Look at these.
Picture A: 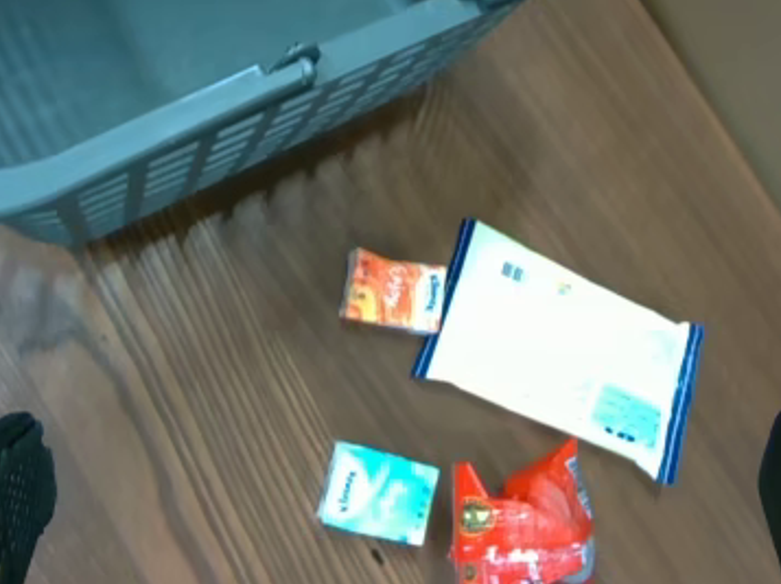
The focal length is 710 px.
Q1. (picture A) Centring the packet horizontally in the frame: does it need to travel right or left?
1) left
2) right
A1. 1

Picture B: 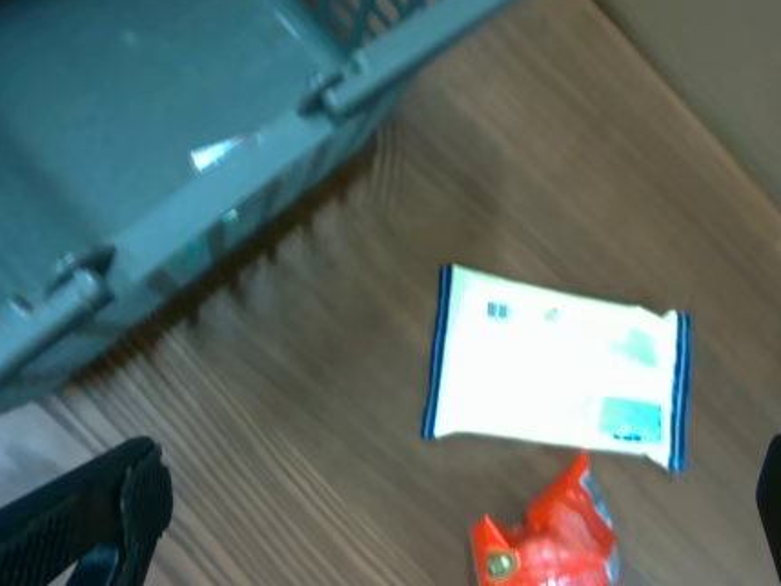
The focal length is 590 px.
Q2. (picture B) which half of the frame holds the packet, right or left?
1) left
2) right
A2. 2

